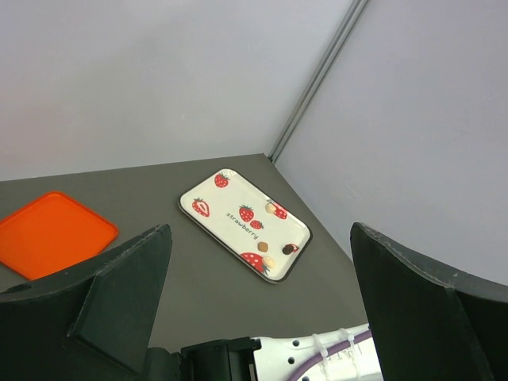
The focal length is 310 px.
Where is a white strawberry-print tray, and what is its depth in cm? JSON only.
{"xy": [256, 229], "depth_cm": 87.8}
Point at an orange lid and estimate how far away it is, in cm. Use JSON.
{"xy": [53, 233], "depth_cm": 63.5}
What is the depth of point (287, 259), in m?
0.843
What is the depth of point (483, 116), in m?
0.684
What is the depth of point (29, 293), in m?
0.068
